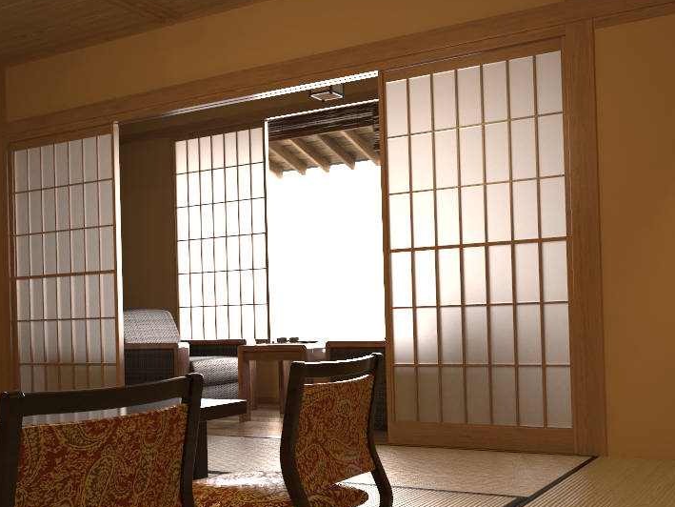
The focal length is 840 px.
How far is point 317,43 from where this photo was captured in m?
4.66

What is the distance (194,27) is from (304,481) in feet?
11.6

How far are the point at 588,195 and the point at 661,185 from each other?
1.02 feet

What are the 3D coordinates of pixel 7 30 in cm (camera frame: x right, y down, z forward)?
(-205, -138, 536)

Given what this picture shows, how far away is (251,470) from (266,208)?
11.3ft

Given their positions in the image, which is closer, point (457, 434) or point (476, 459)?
point (476, 459)

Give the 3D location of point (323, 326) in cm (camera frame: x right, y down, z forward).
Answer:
(-23, 118, 1363)

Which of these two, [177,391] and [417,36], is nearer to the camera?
[177,391]

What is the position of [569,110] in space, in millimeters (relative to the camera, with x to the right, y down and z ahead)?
(1069, -656, 3925)

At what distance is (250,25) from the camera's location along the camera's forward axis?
4895 millimetres

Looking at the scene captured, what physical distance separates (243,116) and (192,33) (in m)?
1.88

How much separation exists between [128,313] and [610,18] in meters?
3.86

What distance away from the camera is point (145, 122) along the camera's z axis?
7540 millimetres

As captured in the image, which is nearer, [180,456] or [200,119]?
[180,456]

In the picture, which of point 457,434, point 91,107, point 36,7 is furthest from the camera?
point 91,107

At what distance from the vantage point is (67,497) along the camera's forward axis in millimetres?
1572

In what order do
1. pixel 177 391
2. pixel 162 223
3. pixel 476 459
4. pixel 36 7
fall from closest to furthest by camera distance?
pixel 177 391 → pixel 476 459 → pixel 36 7 → pixel 162 223

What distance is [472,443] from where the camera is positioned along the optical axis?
4.10 meters

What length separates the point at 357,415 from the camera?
251cm

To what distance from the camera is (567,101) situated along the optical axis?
155 inches

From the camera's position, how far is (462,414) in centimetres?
647

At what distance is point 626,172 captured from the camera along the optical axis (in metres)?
3.79

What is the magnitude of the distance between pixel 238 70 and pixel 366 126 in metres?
1.77
